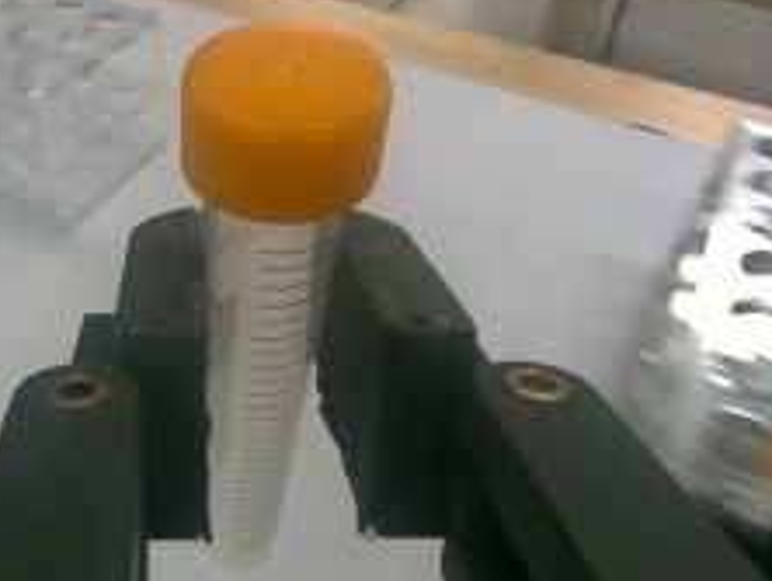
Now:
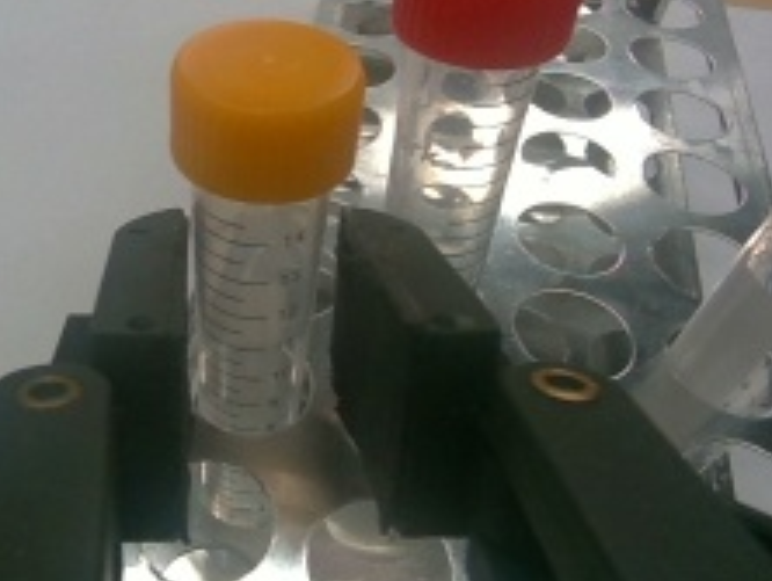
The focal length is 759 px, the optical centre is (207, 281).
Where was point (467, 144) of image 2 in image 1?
out of view
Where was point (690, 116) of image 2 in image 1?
out of view
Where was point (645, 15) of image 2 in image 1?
out of view
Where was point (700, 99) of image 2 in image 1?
out of view
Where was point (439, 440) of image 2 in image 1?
on the gripper
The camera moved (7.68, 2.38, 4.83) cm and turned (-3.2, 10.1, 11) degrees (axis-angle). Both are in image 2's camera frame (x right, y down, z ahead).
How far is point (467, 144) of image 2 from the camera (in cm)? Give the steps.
Match in image 1: out of view, so can't triangulate
Estimated depth: about 9.6 cm
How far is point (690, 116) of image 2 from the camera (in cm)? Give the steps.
Match in image 1: out of view, so can't triangulate
Estimated depth: about 16.3 cm
